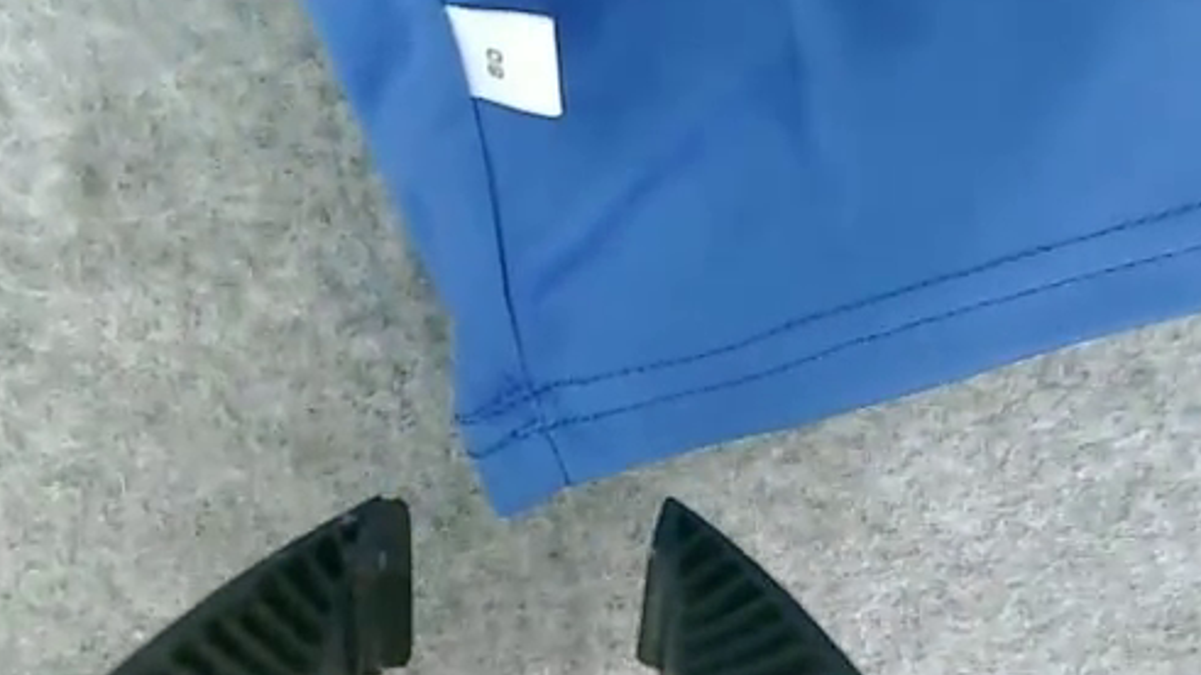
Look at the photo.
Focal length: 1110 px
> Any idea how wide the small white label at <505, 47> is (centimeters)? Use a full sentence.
Side to side, the width of the small white label at <505, 47> is about 1.3 centimeters.
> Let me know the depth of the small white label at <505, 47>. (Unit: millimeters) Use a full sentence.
Looking through the camera, the small white label at <505, 47> is about 153 millimeters away.
